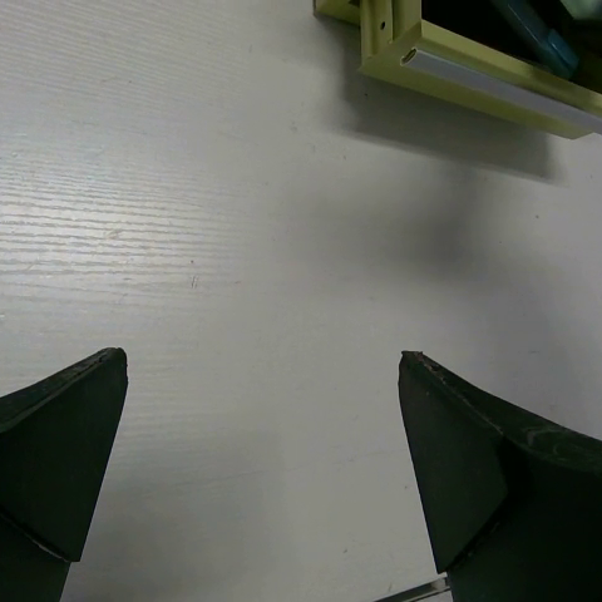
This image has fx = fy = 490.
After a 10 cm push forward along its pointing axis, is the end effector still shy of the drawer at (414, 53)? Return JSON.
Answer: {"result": true}
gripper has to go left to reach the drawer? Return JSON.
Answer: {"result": false}
